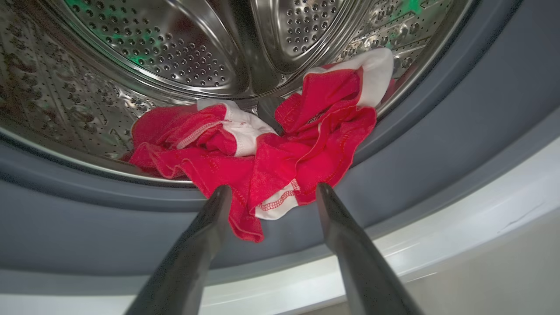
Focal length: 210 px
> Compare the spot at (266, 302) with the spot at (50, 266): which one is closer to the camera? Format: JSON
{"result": "spot at (50, 266)"}
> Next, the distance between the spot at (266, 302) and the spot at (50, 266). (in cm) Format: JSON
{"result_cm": 16}
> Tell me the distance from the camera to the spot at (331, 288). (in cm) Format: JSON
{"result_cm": 20}
